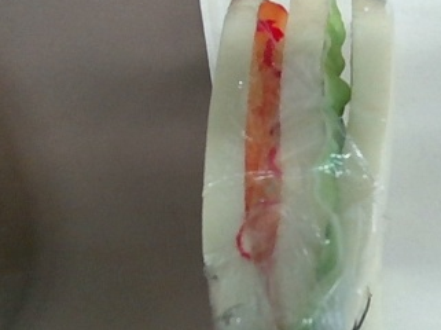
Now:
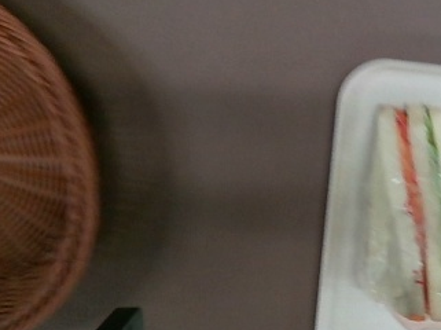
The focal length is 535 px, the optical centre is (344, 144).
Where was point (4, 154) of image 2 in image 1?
out of view
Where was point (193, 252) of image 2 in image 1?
[81, 254]
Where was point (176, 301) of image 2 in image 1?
[79, 320]
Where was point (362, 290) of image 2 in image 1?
hidden
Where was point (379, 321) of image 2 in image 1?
hidden
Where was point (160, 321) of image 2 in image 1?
out of view
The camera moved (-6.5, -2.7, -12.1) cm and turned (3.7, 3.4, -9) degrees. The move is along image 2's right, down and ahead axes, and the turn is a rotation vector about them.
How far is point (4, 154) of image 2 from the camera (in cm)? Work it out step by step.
Match in image 1: out of view, so can't triangulate
Depth ~ 41.4 cm
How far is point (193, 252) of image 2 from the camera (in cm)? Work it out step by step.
Match in image 1: (81, 254)
Lens distortion: small
With the camera's turn undone = (81, 254) rotated by (-3.7, -3.4, 9) degrees = (19, 247)
Disparity in x = 19 - 193 = -174 px
Pixels from centre = 19 - 344 = -325 px
Depth = (focal length * move right - pixels from centre * move ahead) / disparity = (535 * (-6.5) - (-325) * (-12.1)) / (-174) = (-3477.5 - 3932.5) / (-174) = -7410 / (-174) = 42.6 cm
